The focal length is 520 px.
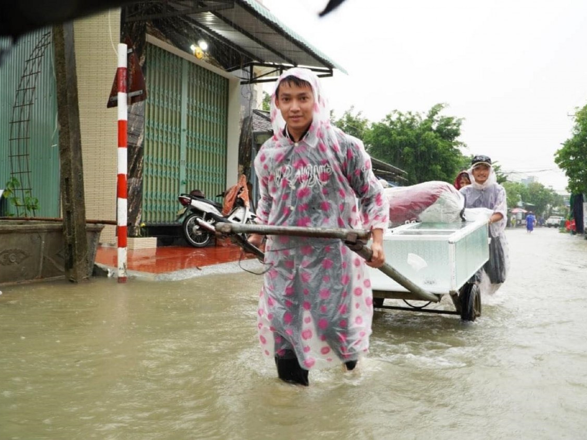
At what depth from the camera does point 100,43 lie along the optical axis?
8384 millimetres

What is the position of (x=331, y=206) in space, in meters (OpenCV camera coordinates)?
(0.19, -0.07, 2.55)

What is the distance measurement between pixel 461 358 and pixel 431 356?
19 cm

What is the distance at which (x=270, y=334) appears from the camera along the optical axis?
105 inches

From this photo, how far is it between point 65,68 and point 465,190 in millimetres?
4563

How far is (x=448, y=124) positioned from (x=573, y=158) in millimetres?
6940

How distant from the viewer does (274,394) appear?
8.64ft

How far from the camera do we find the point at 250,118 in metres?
12.0

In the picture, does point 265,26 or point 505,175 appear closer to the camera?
point 265,26

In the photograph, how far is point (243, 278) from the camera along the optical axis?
6962 millimetres

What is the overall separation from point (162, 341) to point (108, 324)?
0.65 meters

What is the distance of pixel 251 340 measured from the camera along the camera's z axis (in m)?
3.76

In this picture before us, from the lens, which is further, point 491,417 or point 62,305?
point 62,305

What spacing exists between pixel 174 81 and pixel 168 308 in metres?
6.40

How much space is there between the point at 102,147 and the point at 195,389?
21.4 feet

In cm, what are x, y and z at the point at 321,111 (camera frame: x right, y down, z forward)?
(13, -52, 249)

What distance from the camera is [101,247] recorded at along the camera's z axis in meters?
8.34

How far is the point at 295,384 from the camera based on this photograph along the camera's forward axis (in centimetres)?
273

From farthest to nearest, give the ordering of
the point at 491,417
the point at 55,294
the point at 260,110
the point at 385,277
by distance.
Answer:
1. the point at 260,110
2. the point at 55,294
3. the point at 385,277
4. the point at 491,417

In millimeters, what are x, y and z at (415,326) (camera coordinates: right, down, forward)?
(1062, 930, 4495)

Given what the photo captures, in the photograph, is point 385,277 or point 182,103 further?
point 182,103

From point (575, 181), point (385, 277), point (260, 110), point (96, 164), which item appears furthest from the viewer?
point (575, 181)

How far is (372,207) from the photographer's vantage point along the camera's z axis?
261 cm
